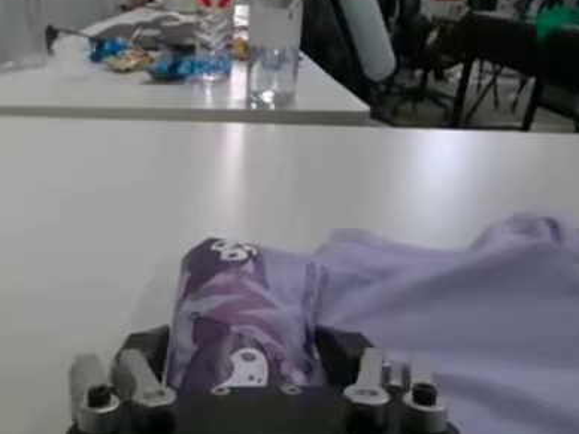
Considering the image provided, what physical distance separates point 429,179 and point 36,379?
1.004ft

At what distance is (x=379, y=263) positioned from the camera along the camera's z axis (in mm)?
293

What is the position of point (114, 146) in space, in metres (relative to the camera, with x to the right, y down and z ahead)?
(-0.169, -0.068, 0.456)

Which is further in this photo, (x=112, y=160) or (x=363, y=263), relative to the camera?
(x=112, y=160)

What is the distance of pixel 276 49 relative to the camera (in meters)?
0.620

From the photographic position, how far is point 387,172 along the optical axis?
40.8cm

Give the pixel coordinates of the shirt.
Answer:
(499, 316)

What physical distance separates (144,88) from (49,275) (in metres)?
0.455

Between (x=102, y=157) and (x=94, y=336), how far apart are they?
0.814 ft

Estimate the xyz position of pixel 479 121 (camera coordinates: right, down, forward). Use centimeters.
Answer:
(110.8, -56.4, 311.7)

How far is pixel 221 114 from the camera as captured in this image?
1.917 feet

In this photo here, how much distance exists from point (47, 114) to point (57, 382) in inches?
19.43

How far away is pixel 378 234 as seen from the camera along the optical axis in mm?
312

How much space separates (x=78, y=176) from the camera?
394 mm

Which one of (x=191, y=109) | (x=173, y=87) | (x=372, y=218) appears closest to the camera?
(x=372, y=218)

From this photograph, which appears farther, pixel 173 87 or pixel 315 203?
pixel 173 87

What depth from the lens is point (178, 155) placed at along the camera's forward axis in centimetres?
43.6

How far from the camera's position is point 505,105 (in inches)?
133.53
